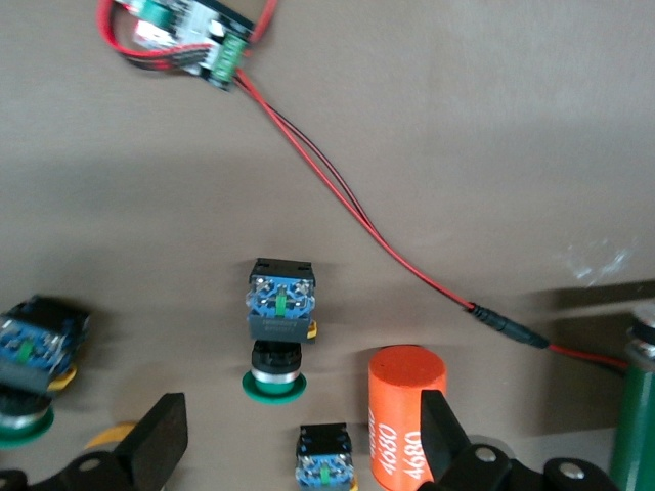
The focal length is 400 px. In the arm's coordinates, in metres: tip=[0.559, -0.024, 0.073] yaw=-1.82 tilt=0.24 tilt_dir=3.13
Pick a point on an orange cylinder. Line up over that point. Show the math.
Orange cylinder: at (401, 370)
Going straight down, the gripper lands at: (305, 329)
Error right in the picture ≈ 0.056 m
Error up in the picture ≈ -0.032 m
Picture right, in the arm's axes = (cos(yaw), sin(yaw)) = (cos(-1.82), sin(-1.82)) = (-0.247, -0.969)
Picture up, in the arm's axes = (-sin(yaw), cos(yaw)) = (0.969, -0.247)
Move = error right × picture right + error up × picture up = 0.056 × (-0.247, -0.969) + (-0.032) × (0.969, -0.247) = (-0.045, -0.046) m
Goal = tip + move = (0.559, -0.024) + (-0.045, -0.046) = (0.514, -0.070) m
Distance to move = √((-0.045)² + (-0.046)²) = 0.064 m
Lined up before the move (within 0.02 m)? 0.064 ≥ 0.02, so no
